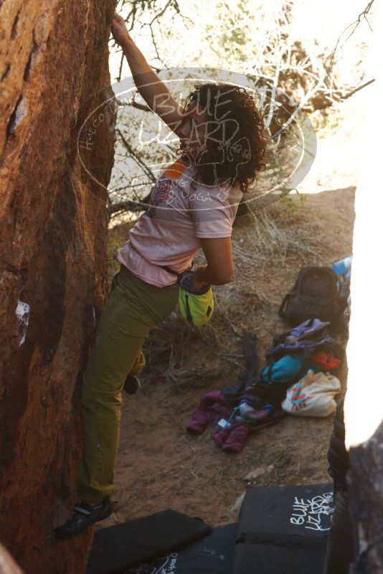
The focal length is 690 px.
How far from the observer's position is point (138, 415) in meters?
5.24

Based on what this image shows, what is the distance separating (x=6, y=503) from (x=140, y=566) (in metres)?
1.00

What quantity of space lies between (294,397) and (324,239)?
7.48 ft

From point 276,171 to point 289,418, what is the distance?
2.22m

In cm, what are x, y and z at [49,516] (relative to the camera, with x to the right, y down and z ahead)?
(-59, 96, 288)

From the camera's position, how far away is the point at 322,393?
4.47 m

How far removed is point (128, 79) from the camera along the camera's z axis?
11.5 ft

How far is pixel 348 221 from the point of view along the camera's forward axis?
680 cm

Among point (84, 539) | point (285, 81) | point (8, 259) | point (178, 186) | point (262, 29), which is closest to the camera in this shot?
point (8, 259)

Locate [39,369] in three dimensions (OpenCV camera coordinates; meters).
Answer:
(-0.60, 0.33, 2.72)

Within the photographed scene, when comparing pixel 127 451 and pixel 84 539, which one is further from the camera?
pixel 127 451

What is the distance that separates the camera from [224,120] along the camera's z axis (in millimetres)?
2518

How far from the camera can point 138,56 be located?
2822 mm

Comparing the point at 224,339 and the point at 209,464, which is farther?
the point at 224,339

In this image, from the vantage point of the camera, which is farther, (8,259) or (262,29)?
(262,29)

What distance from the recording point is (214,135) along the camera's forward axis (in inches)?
99.0

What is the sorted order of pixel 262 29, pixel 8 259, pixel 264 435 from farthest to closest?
pixel 262 29
pixel 264 435
pixel 8 259

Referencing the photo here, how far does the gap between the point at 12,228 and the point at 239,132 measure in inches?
35.5

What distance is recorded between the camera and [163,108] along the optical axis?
2.82 m

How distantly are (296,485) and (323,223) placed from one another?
3372mm

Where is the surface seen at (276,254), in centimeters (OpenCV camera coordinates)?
(77, -30, 630)

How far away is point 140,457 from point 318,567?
2141 mm

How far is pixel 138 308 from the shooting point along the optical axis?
2.81 meters
